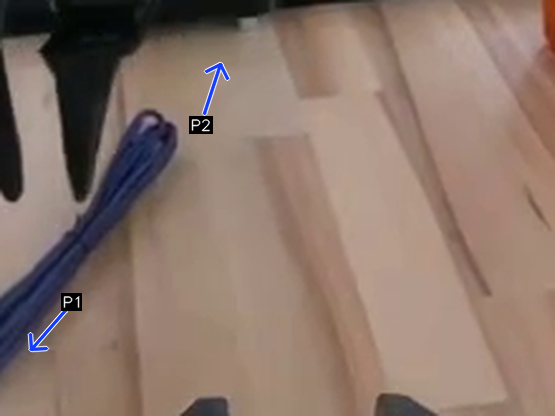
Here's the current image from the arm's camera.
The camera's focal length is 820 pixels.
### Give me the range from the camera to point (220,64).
47.7 cm

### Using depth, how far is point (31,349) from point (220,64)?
22.0 cm

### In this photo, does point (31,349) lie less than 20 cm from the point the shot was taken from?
No

